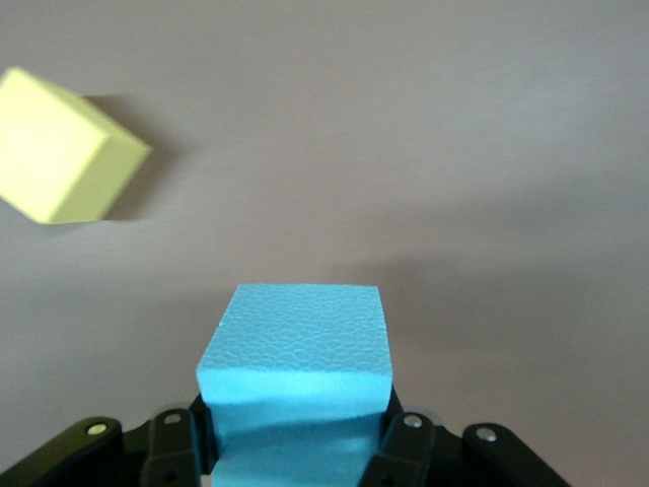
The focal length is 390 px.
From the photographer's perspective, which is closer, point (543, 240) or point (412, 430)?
point (412, 430)

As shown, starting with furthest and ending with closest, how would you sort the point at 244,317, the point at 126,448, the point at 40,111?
the point at 40,111 → the point at 244,317 → the point at 126,448

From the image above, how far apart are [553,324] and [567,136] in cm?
14.0

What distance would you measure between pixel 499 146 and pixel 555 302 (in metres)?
0.126

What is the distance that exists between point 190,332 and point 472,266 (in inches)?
8.48

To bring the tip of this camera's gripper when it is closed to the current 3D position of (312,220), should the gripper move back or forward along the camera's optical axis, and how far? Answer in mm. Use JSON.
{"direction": "forward", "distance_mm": 120}

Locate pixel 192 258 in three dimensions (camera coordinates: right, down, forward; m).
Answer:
(-0.098, 0.008, 0.285)

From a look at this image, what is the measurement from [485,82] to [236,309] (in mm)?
239

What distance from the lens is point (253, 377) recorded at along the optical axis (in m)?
0.114

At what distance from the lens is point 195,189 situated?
0.279m

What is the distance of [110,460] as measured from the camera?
10.2 centimetres

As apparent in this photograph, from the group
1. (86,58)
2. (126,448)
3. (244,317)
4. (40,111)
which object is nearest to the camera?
(126,448)

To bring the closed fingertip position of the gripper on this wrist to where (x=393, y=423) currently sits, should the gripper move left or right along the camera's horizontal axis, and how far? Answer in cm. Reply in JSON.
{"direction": "right", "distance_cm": 3.0}

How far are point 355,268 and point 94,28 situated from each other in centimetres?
24.3

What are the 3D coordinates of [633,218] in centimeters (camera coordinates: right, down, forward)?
(22.8, -2.2, 29.1)

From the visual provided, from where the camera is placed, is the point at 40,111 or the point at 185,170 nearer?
the point at 40,111

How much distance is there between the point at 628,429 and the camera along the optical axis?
1.023ft

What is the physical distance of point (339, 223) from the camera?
28.5 centimetres

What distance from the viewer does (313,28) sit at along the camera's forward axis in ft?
0.878

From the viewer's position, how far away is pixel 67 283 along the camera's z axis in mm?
285

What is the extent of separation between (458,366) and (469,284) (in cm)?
6.5

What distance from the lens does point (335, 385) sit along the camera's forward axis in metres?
0.114

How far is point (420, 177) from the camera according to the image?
28.2 centimetres

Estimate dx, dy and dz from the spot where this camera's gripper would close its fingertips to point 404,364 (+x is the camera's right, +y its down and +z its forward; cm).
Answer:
(6.9, 2.7, 13.6)

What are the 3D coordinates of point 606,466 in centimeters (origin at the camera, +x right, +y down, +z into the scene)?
(22.5, 17.6, 31.5)

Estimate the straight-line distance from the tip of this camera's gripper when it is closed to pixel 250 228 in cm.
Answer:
14.8

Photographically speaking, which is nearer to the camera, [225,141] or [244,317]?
[244,317]
